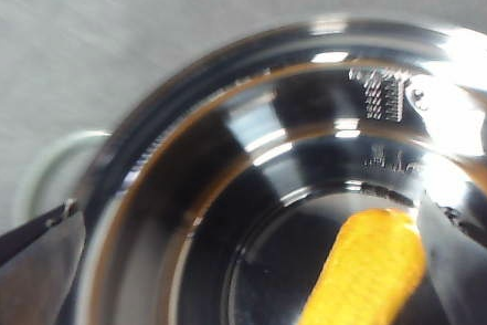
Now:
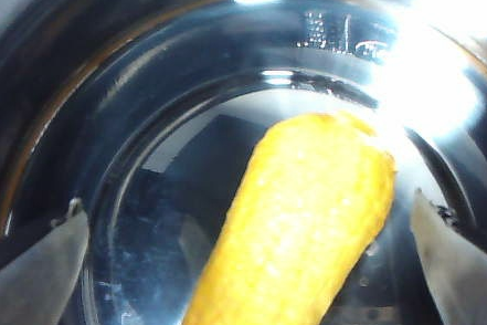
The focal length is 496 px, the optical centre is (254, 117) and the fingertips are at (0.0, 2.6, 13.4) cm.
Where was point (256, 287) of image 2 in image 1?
[342, 307]
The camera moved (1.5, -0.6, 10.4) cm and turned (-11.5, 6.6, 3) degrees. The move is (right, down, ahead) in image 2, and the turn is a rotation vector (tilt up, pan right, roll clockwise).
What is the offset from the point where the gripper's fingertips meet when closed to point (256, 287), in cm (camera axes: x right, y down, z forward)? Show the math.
In image 1: (342, 307)
Lens distortion: small
Corrected for the turn = (342, 307) rotated by (11.5, -6.6, -3) degrees = (287, 195)
Disparity in y = 195 - 287 = -92 px
Pixels from centre = 195 - 117 = 78 px
Depth = (focal length * move down - pixels from centre * move ahead) / disparity = (496 * (-0.6) - 78 * 10.4) / (-92) = (-297.6 - 811.2) / (-92) = -1108.8 / (-92) = 12.1 cm
Right of the camera = (x - centre x) * depth / focal length = (256 - 254) * 12.1 / 496 = 0.0 cm
Down from the camera = (y - centre y) * depth / focal length = (287 - 117) * 12.1 / 496 = 4.1 cm
Offset = (right, down, depth) - fingertips = (0.0, 4.1, 12.1) - (0.0, 2.6, 13.4) = (0.0, 1.5, -1.3) cm
Between the fingers? yes
